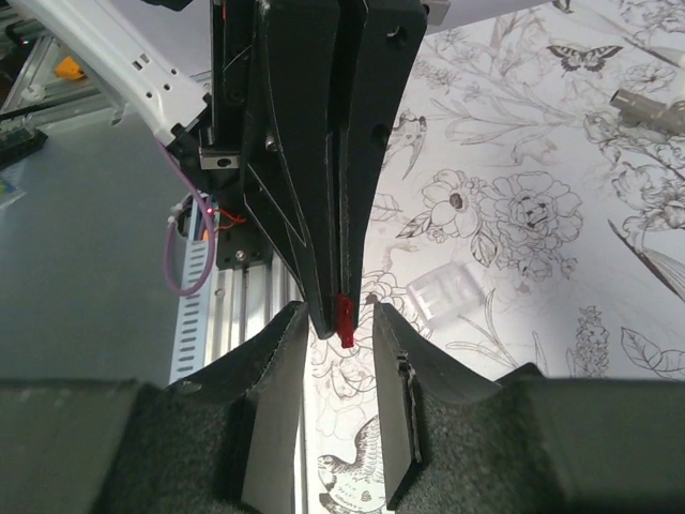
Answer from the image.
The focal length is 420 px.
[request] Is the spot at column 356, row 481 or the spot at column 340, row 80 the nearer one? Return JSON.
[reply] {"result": "spot at column 340, row 80"}
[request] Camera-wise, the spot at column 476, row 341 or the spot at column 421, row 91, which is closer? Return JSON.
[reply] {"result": "spot at column 476, row 341"}
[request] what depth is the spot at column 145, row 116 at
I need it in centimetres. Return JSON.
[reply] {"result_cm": 41.1}
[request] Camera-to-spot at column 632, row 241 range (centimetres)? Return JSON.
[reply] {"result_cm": 41.7}
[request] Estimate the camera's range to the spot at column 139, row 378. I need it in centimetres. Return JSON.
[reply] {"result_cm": 46.8}
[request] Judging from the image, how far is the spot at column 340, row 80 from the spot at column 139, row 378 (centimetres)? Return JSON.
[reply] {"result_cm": 44.3}
